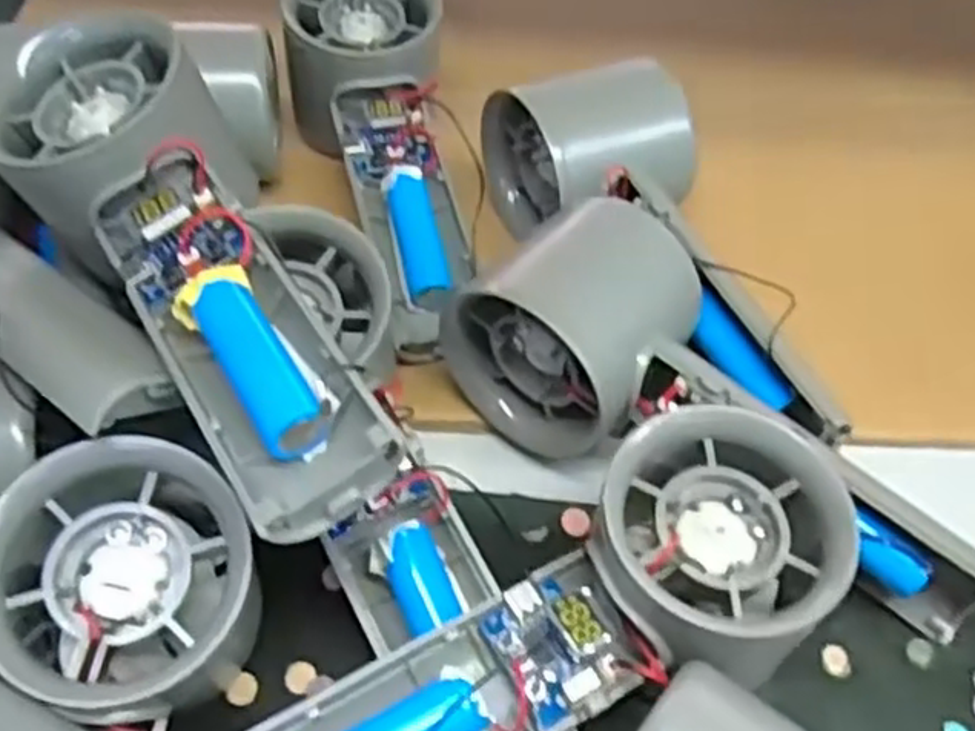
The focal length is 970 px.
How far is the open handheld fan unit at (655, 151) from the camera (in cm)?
30.5
